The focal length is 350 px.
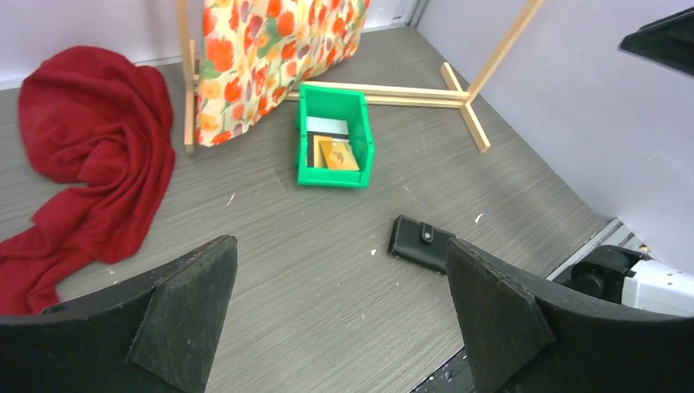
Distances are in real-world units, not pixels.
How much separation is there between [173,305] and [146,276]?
0.040 feet

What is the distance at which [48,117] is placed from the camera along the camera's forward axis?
1.631 feet

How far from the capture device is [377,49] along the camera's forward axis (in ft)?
2.86

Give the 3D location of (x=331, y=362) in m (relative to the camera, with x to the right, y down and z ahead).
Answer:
(-0.020, 0.217, 0.468)

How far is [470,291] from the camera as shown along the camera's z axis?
0.393 ft

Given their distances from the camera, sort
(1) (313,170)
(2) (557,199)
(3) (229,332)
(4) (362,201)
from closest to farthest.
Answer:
(3) (229,332) < (1) (313,170) < (4) (362,201) < (2) (557,199)

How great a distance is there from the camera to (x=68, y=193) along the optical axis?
43.7 cm

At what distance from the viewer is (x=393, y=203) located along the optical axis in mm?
632

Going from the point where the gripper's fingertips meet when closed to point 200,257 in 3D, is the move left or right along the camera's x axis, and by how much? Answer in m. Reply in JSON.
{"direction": "left", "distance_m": 0.045}

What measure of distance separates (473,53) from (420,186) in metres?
0.44

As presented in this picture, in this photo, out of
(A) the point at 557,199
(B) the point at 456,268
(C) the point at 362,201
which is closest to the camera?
(B) the point at 456,268

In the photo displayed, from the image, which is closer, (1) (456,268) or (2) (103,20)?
(1) (456,268)

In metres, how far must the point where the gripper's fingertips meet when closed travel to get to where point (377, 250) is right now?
0.43

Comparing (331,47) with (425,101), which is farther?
(425,101)

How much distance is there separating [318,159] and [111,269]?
34.1 cm

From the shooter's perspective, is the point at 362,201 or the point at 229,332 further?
the point at 362,201

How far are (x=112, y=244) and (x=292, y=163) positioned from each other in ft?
0.96

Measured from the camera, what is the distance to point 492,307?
0.10m

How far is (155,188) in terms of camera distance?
1.689ft

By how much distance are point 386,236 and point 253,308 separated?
0.790 ft

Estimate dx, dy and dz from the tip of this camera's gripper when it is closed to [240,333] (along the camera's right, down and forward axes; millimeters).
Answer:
(-136, 157, 307)

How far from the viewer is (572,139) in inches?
30.54

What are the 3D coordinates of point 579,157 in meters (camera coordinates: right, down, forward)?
(0.515, -0.092, 0.778)

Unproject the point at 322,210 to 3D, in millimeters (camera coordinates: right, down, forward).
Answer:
(-40, 20, 587)

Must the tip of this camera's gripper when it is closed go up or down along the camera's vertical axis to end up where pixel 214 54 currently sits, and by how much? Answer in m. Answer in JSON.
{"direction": "up", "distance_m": 0.185}

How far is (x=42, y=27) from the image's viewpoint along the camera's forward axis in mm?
540

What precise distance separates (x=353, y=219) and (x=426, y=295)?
0.553ft
